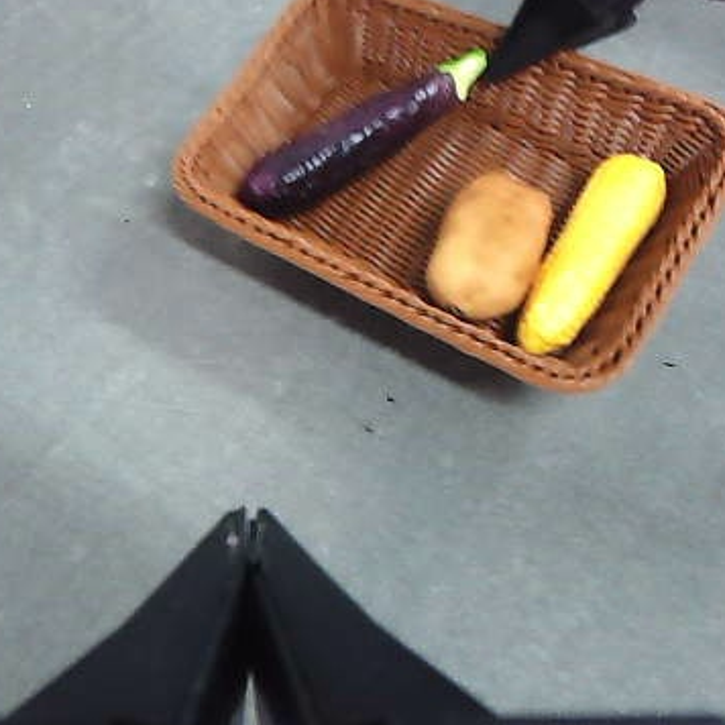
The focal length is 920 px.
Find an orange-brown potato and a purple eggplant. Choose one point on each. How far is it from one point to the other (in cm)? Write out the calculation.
Orange-brown potato: pixel (489, 245), depth ~ 54.5 cm
Purple eggplant: pixel (355, 143), depth ~ 58.6 cm
Gap across the image ~ 10.2 cm
Depth gap = 58.6 - 54.5 = 4.1 cm
Total distance = sqrt(gap across the image**2 + depth gap**2) = sqrt(10.2**2 + 4.1**2) = 11.0 cm
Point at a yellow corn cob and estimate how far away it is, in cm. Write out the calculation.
Pixel: (591, 249)
Edge pixels: (556, 236), (618, 274)
Span in the image = sqrt((618 - 556)**2 + (274 - 236)**2) = 73 px
Physical span ~ 4.1 cm
Depth = focal length * physical span / span in the image = 920 * 4.1 / 73 = 51.7 cm
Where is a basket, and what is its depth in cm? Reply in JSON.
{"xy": [300, 51], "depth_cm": 63.9}
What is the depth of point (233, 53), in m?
0.765
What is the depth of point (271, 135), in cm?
63.8
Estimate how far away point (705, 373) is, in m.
0.547
